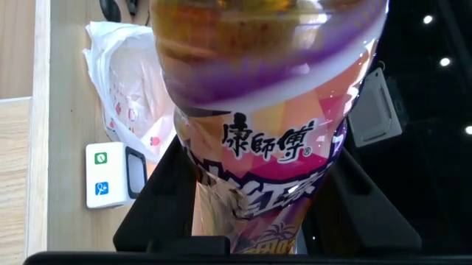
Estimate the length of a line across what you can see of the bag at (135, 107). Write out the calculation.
Actual size ≈ 29.6 cm
Opposite edges: (111, 22), (152, 163)
Size in the image = √((152 - 111)² + (163 - 22)²) = 147 px
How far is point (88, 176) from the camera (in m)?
0.339
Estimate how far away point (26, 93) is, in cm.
28.6
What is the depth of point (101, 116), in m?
0.457
